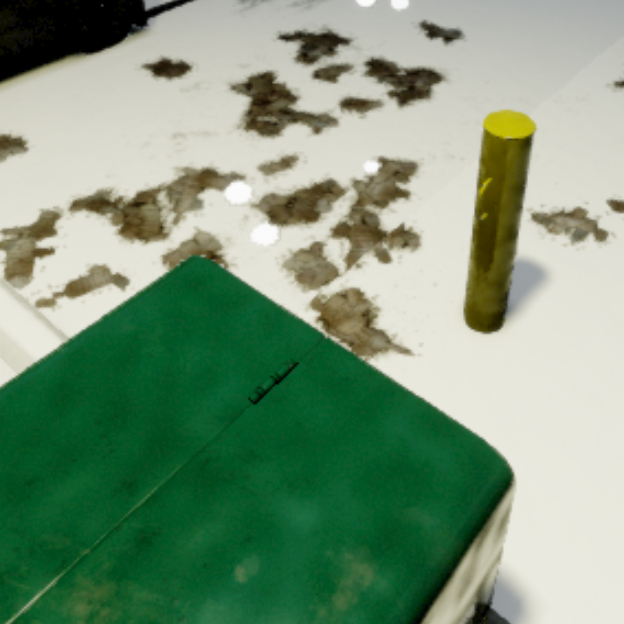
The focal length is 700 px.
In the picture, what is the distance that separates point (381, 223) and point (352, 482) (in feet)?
8.83

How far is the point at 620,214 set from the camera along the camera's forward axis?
4090 mm

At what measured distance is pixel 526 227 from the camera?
405 cm

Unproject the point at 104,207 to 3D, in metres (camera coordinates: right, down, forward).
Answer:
(-1.34, -0.71, 4.64)

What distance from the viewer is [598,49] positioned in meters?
5.83

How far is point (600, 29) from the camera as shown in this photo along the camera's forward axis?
20.0ft

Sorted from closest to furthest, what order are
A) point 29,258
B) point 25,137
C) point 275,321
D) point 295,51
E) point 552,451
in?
point 275,321, point 552,451, point 29,258, point 25,137, point 295,51

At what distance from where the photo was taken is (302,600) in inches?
67.8

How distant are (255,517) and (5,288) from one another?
2700 millimetres

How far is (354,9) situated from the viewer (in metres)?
6.63

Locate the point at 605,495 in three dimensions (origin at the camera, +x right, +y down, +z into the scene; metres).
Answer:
(1.18, 0.70, 2.96)

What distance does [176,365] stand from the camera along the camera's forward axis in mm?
2173

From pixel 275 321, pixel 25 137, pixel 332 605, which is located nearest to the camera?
pixel 332 605

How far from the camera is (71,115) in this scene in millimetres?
5457

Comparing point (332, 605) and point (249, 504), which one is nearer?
point (332, 605)

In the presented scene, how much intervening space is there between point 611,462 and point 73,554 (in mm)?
2174

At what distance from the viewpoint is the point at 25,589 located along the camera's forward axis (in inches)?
70.5

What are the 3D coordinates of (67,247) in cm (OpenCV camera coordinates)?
(-148, -43, 439)

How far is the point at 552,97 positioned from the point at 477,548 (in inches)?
160

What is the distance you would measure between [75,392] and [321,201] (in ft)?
8.93

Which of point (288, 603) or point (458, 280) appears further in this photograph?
point (458, 280)

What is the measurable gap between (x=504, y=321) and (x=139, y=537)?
2250mm

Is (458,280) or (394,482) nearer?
(394,482)
